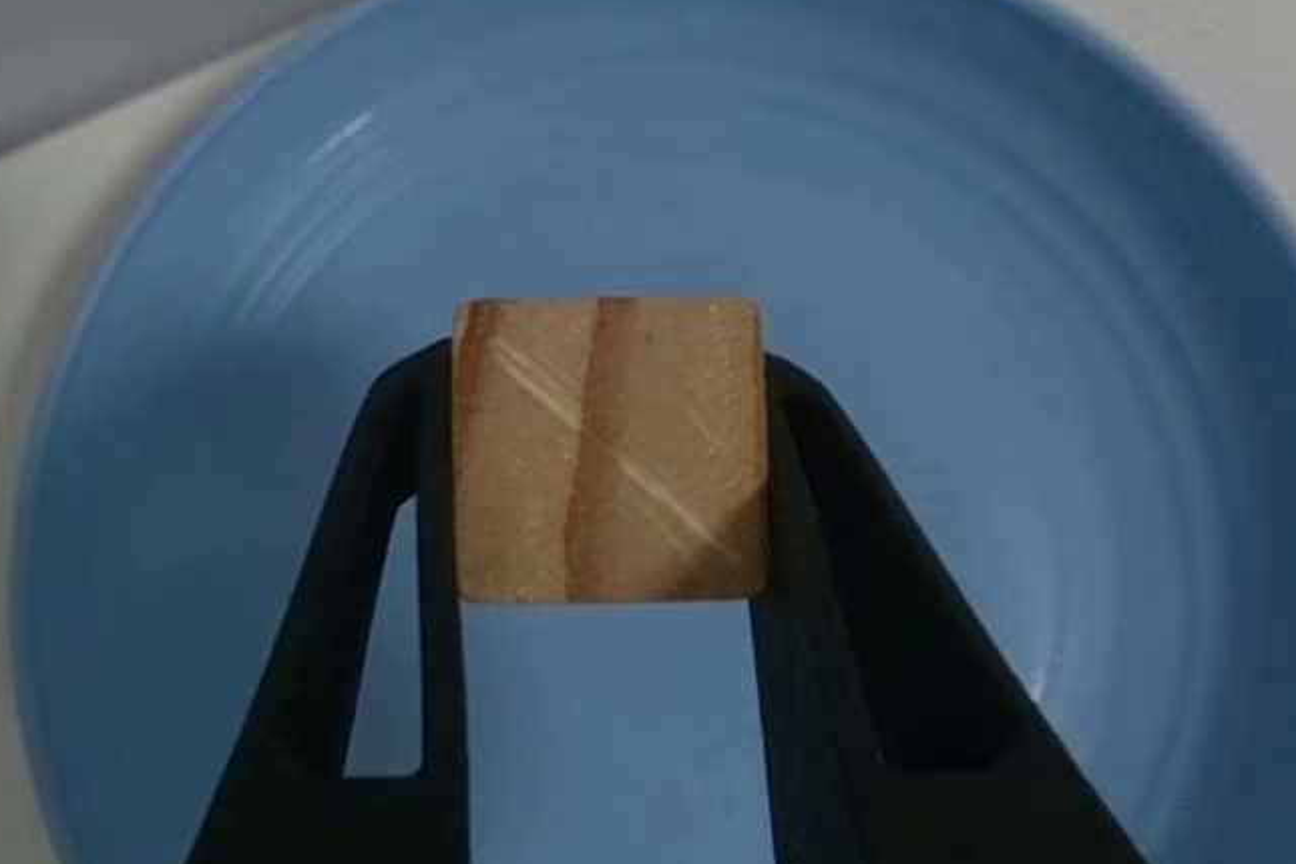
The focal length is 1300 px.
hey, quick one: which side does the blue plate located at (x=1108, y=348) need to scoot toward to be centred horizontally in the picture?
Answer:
Left
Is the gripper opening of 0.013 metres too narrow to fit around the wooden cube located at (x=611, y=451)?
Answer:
Yes
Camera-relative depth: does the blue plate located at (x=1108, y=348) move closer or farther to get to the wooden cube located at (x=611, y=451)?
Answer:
Closer
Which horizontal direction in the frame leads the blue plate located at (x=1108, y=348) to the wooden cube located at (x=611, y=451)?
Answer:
Left
